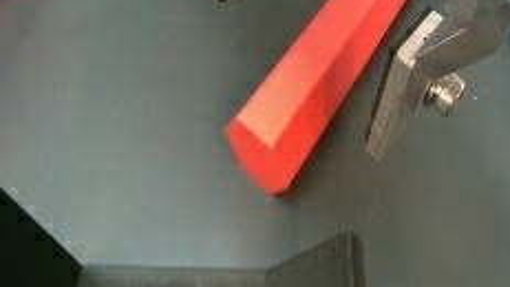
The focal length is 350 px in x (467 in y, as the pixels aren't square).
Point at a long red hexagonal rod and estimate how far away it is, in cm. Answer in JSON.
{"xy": [274, 131], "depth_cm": 13.2}
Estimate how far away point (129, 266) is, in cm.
13.8
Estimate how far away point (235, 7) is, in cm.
20.5
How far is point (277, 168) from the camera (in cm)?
13.4
